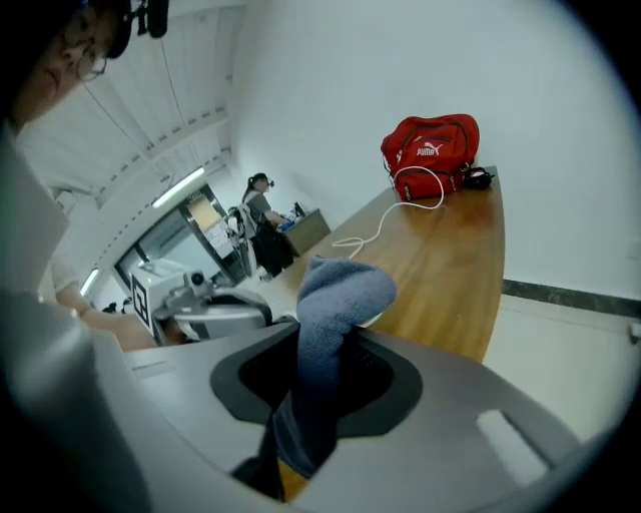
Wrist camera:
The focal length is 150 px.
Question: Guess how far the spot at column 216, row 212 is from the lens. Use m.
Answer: About 3.50m from the camera.

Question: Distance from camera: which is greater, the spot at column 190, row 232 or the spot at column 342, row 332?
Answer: Probably the spot at column 190, row 232.

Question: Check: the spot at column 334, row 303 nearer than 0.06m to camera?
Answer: no

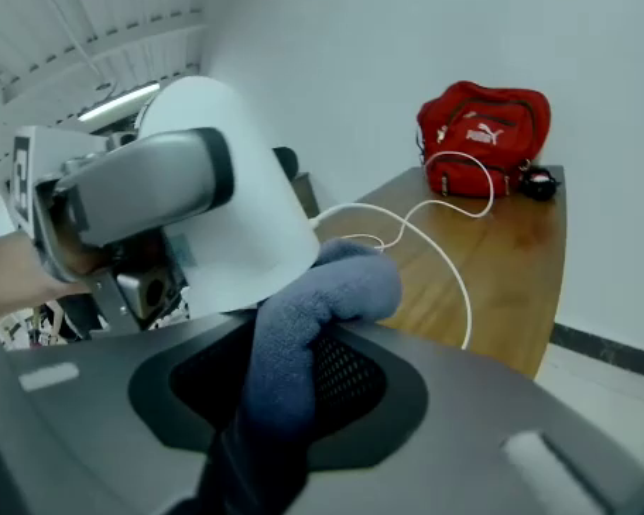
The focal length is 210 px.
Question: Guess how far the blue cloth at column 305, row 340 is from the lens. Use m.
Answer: About 0.09m from the camera.

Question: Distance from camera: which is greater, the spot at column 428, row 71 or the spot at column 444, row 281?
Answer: Probably the spot at column 428, row 71.

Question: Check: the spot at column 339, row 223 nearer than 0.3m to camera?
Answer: no

